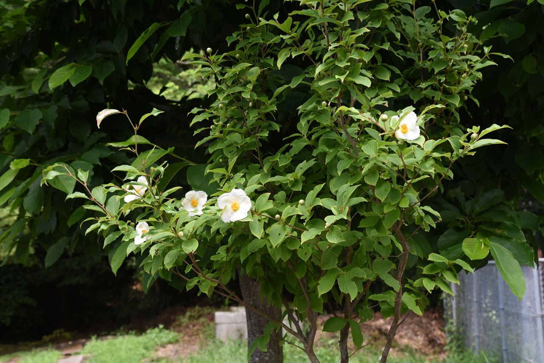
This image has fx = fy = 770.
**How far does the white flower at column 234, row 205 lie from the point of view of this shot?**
~146 centimetres

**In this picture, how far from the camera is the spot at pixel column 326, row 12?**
~153 centimetres

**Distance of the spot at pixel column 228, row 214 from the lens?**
~146 centimetres

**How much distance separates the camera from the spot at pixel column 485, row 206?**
~182 centimetres

